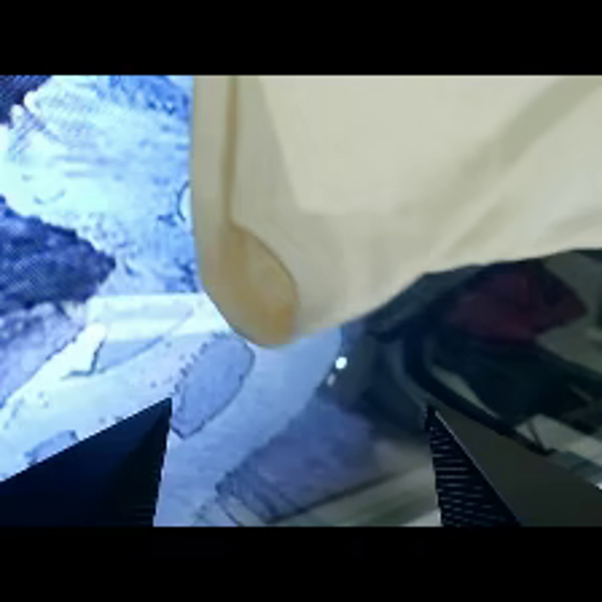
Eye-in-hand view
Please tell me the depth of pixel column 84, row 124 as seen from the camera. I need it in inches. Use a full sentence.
Looking through the camera, pixel column 84, row 124 is about 7.1 inches away.
